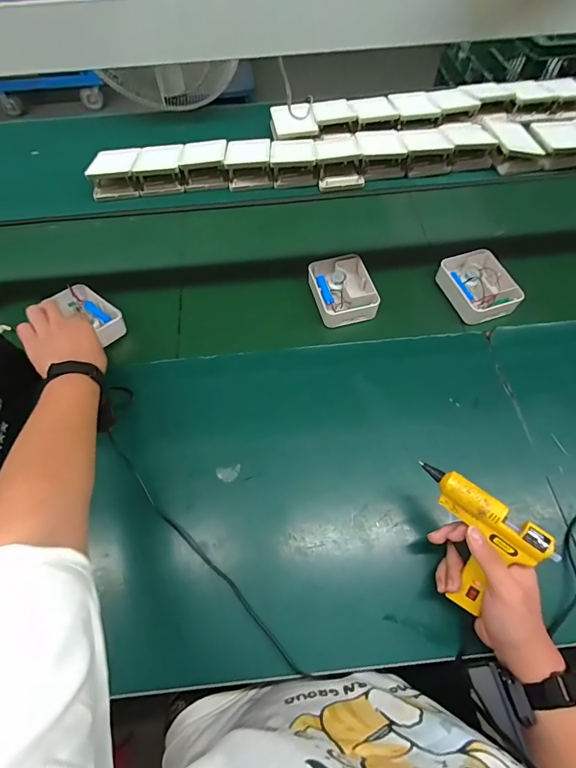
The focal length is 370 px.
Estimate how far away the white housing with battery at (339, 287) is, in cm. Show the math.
Opposite edges: (337, 256), (352, 324)
Actual span ≈ 12.5 cm
Span in the image = √((352 − 337)² + (324 − 256)²) = 70 px
Depth = focal length × actual span / span in the image = 370 × 12.5 / 70 = 66.1 cm
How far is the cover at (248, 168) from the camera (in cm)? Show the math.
Opposite edges: (248, 139), (248, 189)
Actual span ≈ 11.4 cm
Span in the image = 189 − 139 = 50 px
Depth = focal length × actual span / span in the image = 370 × 11.4 / 50 = 84.4 cm
